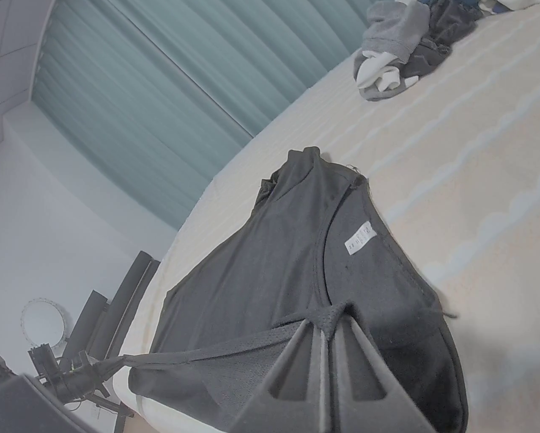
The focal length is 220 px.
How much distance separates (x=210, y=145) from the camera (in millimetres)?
1862

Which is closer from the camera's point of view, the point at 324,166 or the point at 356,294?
the point at 356,294

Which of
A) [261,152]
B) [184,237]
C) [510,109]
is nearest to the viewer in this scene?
[510,109]

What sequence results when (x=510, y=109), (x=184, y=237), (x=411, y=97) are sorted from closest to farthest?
(x=510, y=109), (x=411, y=97), (x=184, y=237)

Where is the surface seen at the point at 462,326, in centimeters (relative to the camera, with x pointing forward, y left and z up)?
(8.6, -10.4, -6.6)

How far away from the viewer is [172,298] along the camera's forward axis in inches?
21.85

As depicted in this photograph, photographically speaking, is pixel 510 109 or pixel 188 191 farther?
pixel 188 191

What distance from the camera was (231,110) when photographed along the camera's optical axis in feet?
5.308

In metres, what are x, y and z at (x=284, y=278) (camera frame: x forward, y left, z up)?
(0.240, -0.014, -0.068)

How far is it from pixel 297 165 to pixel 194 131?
1690 mm

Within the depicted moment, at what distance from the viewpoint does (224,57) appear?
4.459 ft

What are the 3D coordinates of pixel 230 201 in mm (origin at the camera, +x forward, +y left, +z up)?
(708, 127, 45)

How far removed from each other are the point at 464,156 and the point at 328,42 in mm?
1527

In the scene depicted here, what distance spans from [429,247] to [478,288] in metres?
0.049

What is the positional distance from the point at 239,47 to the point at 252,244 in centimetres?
153.0

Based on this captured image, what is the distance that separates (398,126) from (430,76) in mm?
131

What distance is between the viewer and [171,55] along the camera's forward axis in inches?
54.81

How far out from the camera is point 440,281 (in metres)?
0.112

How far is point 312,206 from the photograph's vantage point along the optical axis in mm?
286

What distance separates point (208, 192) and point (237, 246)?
3.331 feet

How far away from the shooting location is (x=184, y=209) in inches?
97.65

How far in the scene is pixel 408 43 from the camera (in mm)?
240
